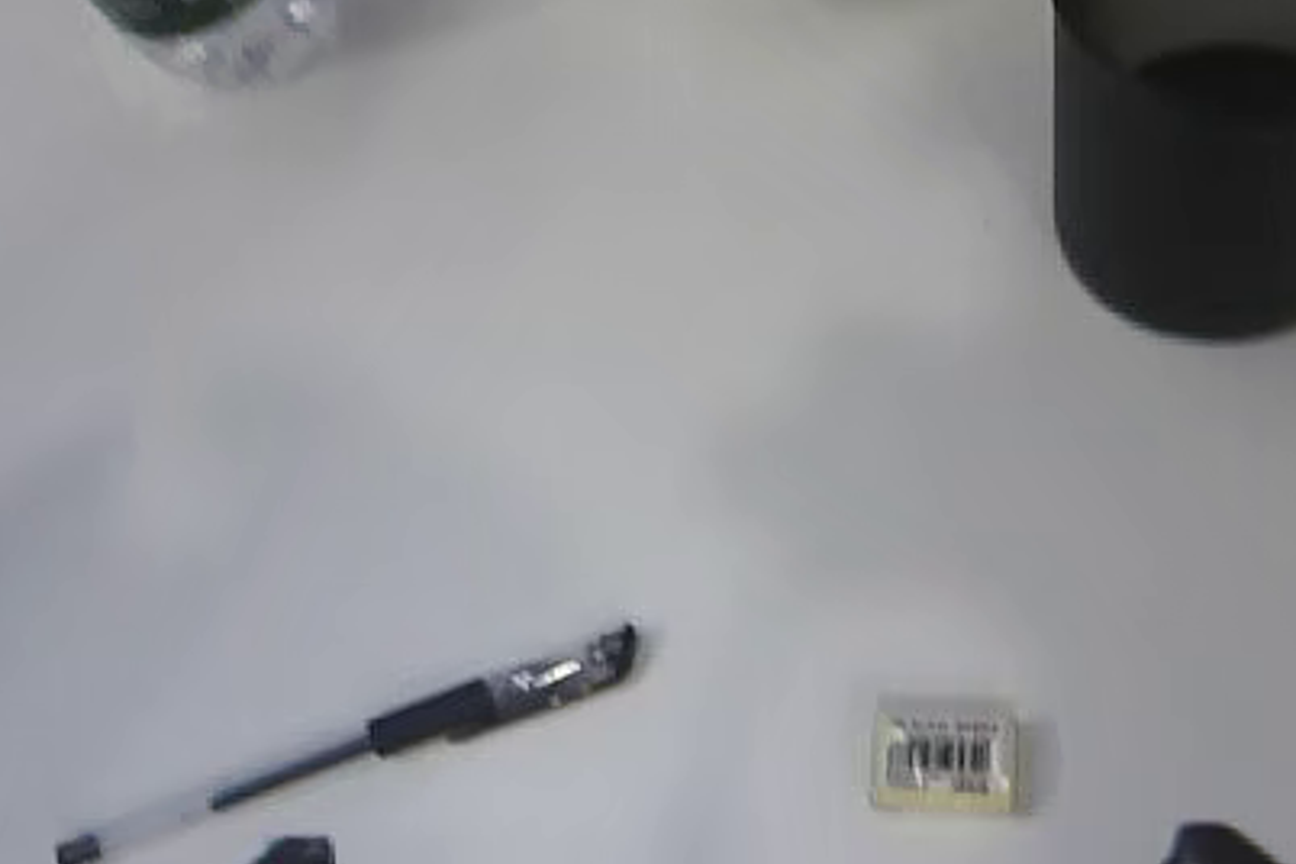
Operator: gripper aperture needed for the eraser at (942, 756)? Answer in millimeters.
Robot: 34mm
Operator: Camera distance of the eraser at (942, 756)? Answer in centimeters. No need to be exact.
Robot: 35cm
